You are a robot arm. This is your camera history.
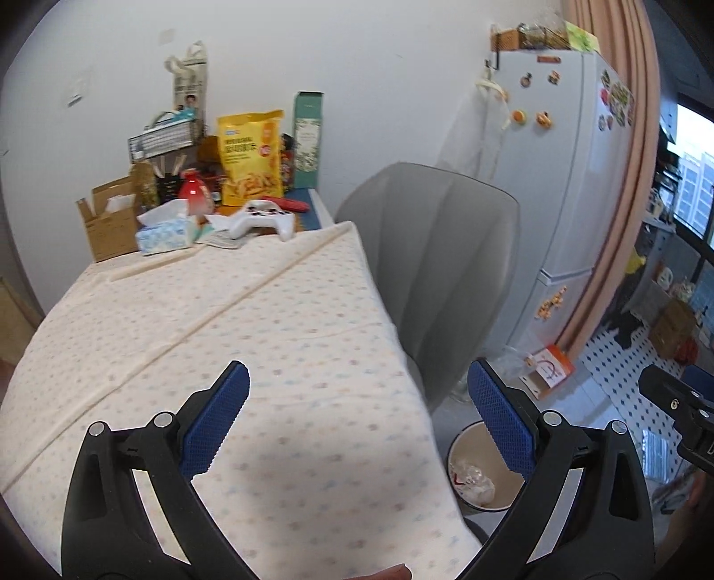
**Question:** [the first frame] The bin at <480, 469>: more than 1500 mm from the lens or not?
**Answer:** no

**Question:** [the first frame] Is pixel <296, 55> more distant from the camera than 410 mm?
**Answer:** yes

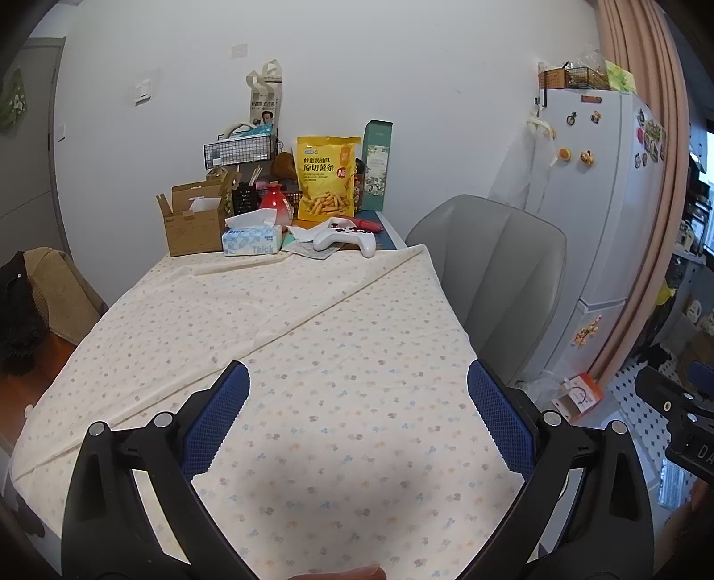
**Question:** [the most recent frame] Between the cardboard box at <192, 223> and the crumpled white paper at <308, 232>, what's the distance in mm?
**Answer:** The distance of the cardboard box at <192, 223> from the crumpled white paper at <308, 232> is about 314 mm.

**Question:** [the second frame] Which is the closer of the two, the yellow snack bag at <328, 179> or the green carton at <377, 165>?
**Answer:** In the comparison between the yellow snack bag at <328, 179> and the green carton at <377, 165>, the closer to the camera is the yellow snack bag.

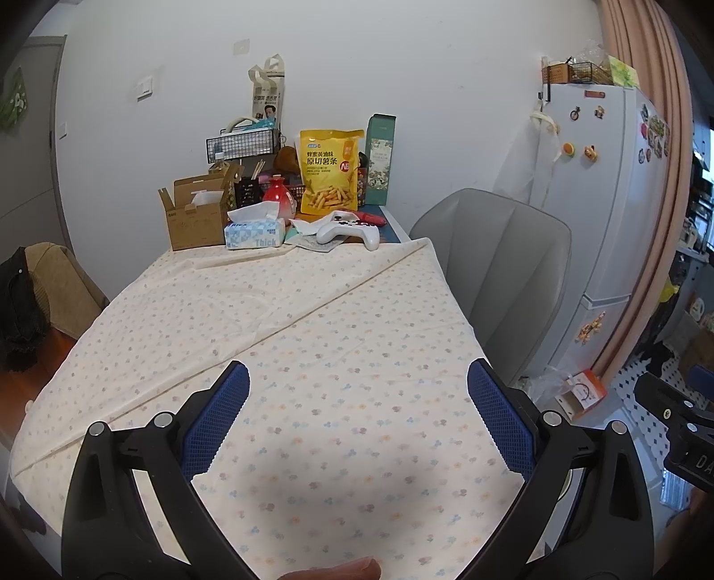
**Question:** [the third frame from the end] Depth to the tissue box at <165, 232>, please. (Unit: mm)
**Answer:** Relative to the camera, the tissue box at <165, 232> sits at a depth of 478 mm.

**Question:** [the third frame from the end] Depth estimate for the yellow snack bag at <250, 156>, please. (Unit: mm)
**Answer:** From the lens, the yellow snack bag at <250, 156> is about 694 mm away.

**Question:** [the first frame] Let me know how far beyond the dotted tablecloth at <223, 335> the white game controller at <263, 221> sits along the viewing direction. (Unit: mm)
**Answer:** The white game controller at <263, 221> is farther from the camera than the dotted tablecloth at <223, 335> by 230 mm.

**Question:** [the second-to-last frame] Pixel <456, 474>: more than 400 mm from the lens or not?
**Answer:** no

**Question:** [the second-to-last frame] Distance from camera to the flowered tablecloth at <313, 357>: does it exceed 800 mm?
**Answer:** no

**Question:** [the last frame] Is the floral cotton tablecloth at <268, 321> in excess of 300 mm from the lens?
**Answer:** yes

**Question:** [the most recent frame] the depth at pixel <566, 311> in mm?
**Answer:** Pixel <566, 311> lies at roughly 916 mm from the camera.

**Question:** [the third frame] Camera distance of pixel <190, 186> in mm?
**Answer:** The distance between the lens and pixel <190, 186> is 612 mm.

